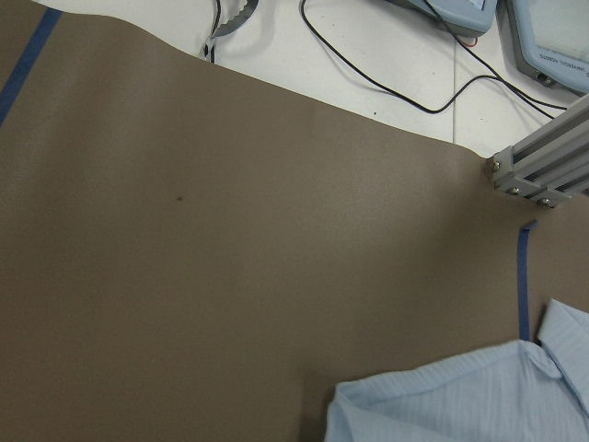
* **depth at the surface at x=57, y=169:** 0.26 m
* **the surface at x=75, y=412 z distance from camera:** 0.22 m
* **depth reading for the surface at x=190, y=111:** 0.31 m
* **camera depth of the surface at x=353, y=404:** 0.27 m
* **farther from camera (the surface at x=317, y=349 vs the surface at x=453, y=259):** the surface at x=453, y=259
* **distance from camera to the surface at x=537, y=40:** 0.61 m
